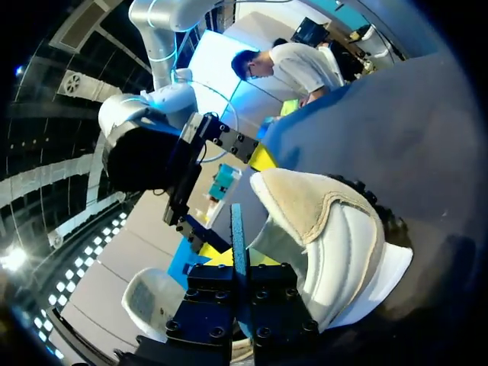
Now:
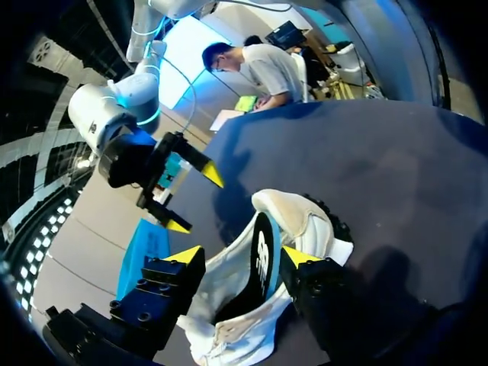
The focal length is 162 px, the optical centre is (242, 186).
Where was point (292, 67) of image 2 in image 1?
[321, 60]
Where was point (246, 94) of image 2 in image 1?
[288, 98]
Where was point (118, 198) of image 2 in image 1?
hidden
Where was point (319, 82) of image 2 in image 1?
[356, 75]
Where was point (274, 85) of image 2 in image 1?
[308, 81]
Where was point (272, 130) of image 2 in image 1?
[311, 124]
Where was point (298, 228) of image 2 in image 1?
[309, 226]
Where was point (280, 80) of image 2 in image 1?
[314, 75]
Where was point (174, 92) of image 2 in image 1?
[216, 106]
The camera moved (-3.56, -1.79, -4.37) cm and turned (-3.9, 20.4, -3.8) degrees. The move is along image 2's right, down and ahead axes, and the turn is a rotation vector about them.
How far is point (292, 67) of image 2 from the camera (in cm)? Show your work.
Same point in image 1: (321, 60)
Lens distortion: too large to triangulate
Depth: about 69.7 cm
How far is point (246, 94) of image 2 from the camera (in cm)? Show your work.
Same point in image 1: (288, 98)
Lens distortion: too large to triangulate
Depth: about 187.6 cm
